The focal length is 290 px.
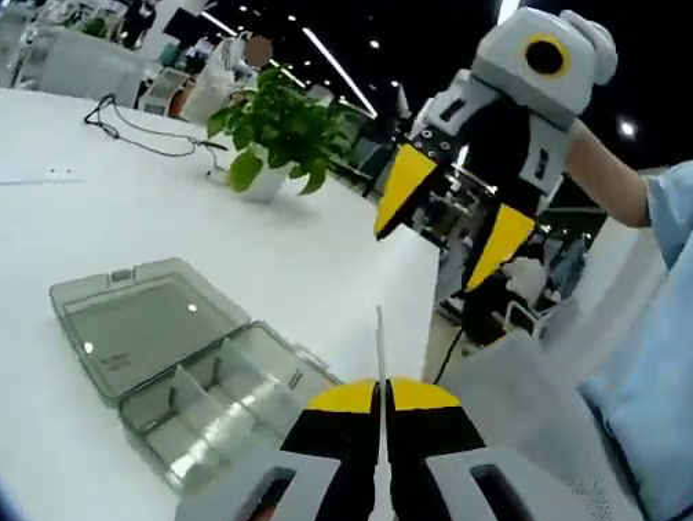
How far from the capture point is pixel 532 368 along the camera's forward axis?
261mm

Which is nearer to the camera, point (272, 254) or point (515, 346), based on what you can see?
point (515, 346)

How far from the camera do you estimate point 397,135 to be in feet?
6.85

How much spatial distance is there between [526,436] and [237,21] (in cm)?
599.9

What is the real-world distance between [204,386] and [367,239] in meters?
0.79

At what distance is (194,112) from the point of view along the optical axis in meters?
1.30

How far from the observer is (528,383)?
0.25 m

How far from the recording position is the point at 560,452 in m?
0.16

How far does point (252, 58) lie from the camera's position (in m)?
1.37

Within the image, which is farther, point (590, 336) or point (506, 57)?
point (590, 336)

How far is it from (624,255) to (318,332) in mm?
2494

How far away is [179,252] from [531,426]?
0.45m

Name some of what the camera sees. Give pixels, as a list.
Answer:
- thin clear plastic divider (379, 334)

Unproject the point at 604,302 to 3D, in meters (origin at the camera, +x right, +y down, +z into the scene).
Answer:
(1.878, 0.339, 1.503)

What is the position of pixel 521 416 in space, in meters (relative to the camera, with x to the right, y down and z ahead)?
(0.172, 0.164, 0.226)

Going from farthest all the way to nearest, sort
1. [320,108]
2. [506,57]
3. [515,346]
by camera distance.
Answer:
[320,108]
[515,346]
[506,57]

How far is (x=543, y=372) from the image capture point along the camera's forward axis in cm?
24.5

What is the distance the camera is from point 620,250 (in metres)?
1.60
